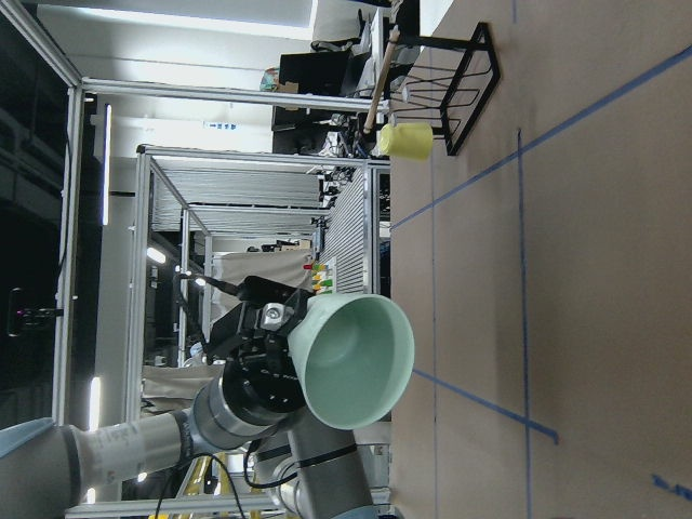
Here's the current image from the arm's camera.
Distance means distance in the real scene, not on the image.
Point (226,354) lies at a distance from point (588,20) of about twenty-two inches.
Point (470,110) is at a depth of thirty-seven inches.
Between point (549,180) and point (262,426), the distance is nineteen inches.
